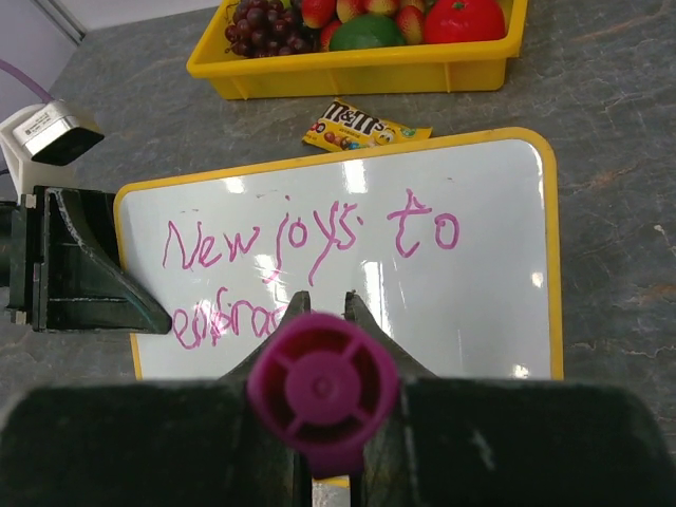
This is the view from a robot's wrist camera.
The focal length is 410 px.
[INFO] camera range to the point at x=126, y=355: 41 centimeters
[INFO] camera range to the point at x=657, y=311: 28 centimeters
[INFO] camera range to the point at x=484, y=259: 21 centimeters
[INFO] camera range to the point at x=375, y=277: 23 centimeters
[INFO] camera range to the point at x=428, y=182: 21 centimeters
